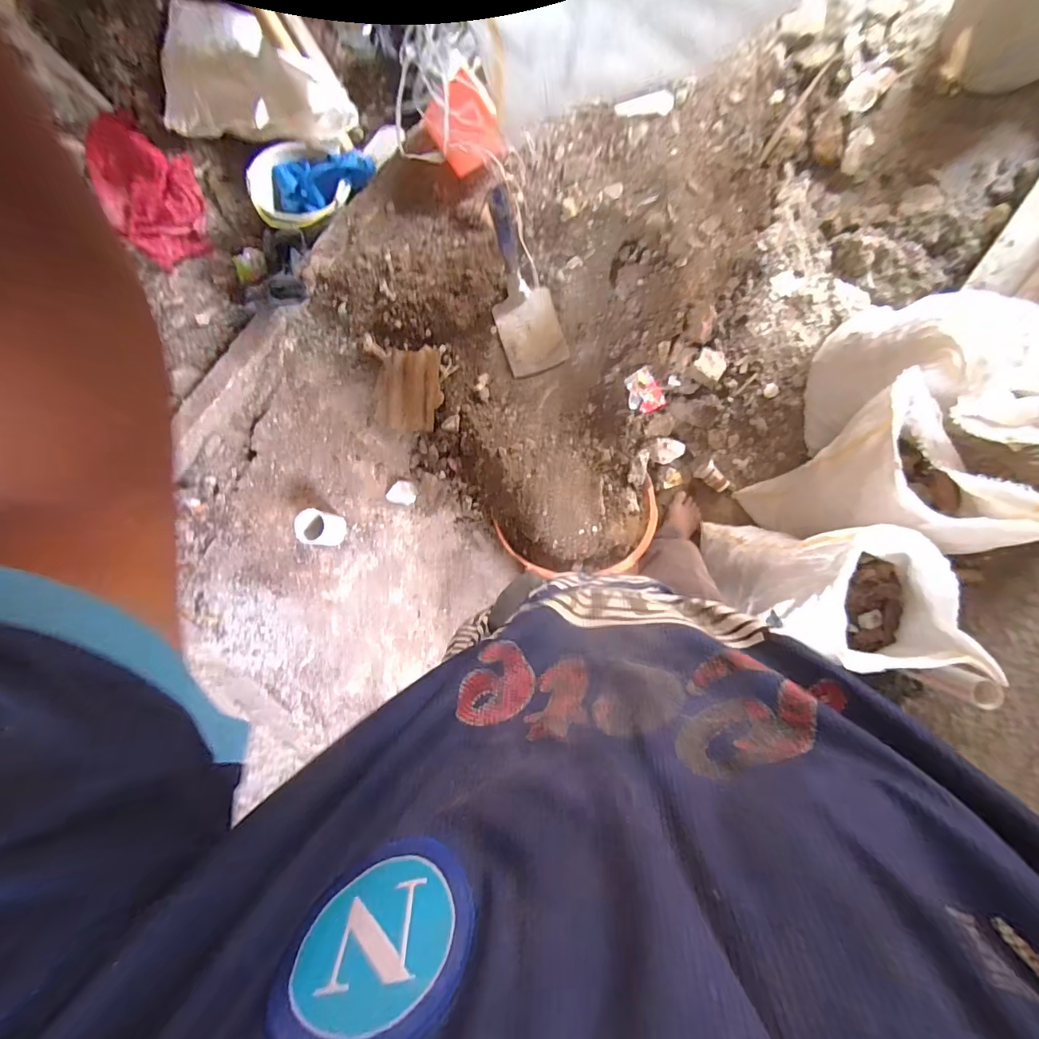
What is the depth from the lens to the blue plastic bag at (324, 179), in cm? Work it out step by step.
Opposite edges: (272, 194), (375, 166)
Actual size across the line of sight ≈ 29.6 cm
Size in pixels = √((375 − 272)² + (194 − 166)²) = 107 px
Focal length ≈ 460 px
Distance = focal length × actual size ÷ size in pixels = 460 × 29.6 ÷ 107 = 127.3 cm
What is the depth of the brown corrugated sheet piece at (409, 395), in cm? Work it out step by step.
Opposite edges: (411, 350), (411, 434)
Actual size across the line of sight ≈ 25.0 cm
Size in pixels = 434 − 350 = 84 px
Distance = focal length × actual size ÷ size in pixels = 460 × 25.0 ÷ 84 = 136.9 cm
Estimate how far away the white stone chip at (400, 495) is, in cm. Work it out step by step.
Opposite edges: (385, 494), (417, 494)
Actual size across the line of sight ≈ 9.9 cm
Size in pixels = 417 − 385 = 32 px
Distance = focal length × actual size ÷ size in pixels = 460 × 9.9 ÷ 32 = 142.3 cm
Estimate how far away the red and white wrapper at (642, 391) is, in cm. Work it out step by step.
Opposite edges: (632, 373), (655, 412)
Actual size across the line of sight ≈ 12.6 cm
Size in pixels = √((655 − 632)² + (412 − 373)²) = 45 px
Distance = focal length × actual size ÷ size in pixels = 460 × 12.6 ÷ 45 = 128.8 cm
